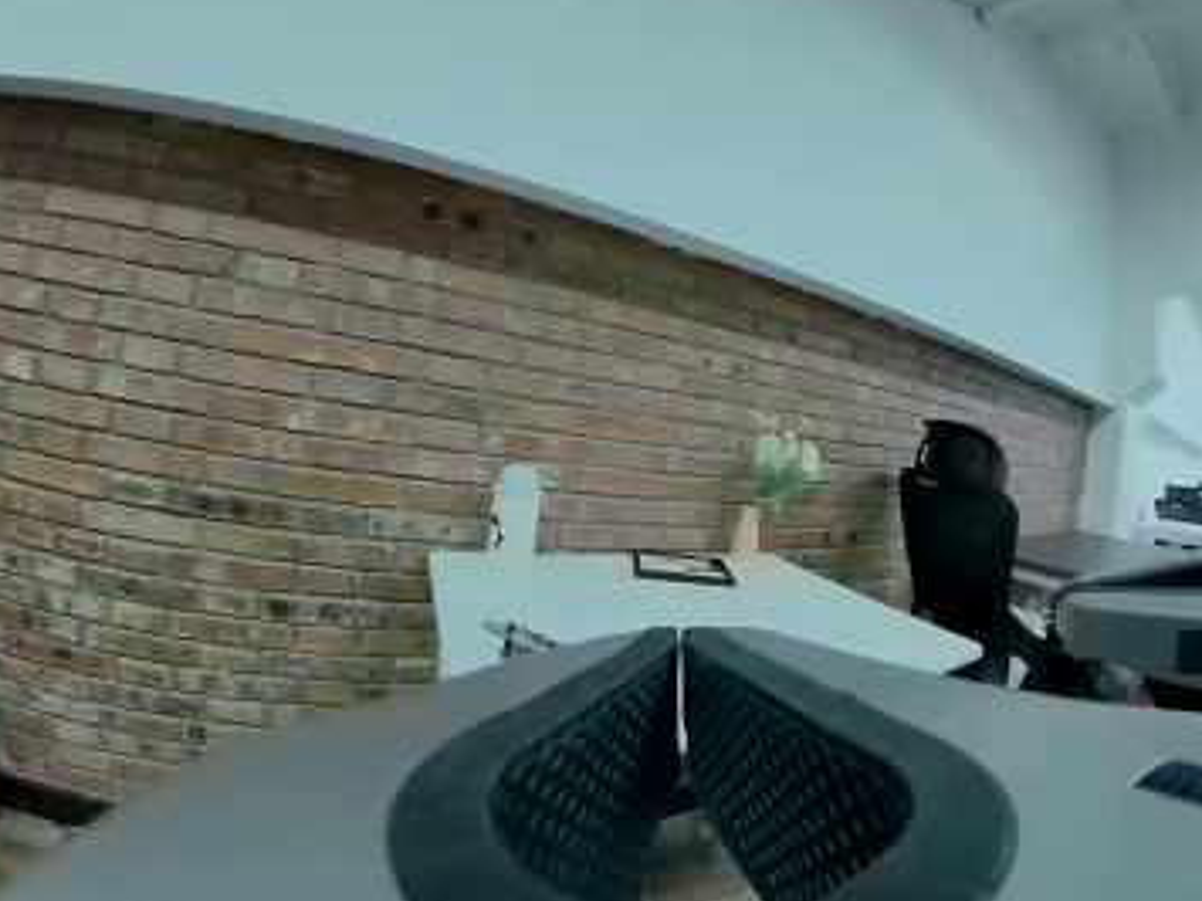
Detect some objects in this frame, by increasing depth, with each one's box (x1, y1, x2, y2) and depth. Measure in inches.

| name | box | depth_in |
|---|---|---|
| white bottle | [488, 464, 542, 556] | 33.3 |
| black tablet | [630, 552, 735, 586] | 38.6 |
| black office chair | [897, 467, 1019, 688] | 43.9 |
| gray desk | [1012, 532, 1161, 589] | 63.2 |

